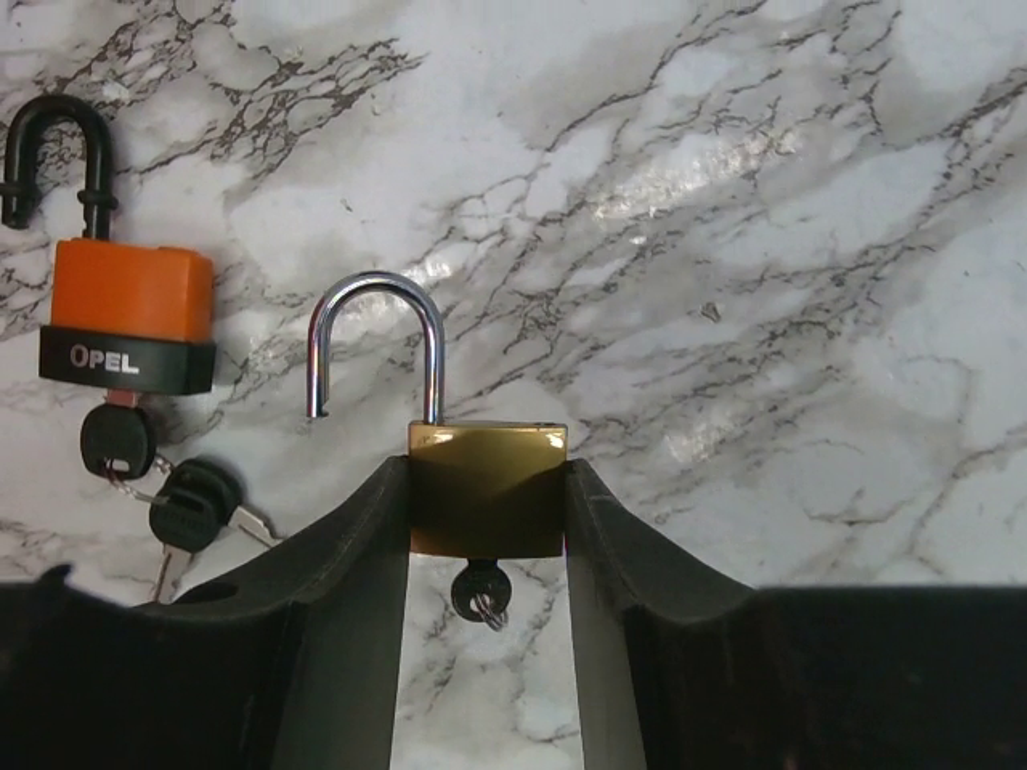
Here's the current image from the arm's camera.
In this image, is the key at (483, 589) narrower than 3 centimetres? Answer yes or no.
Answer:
Yes.
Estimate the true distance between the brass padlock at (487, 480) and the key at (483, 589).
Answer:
2.9 centimetres.
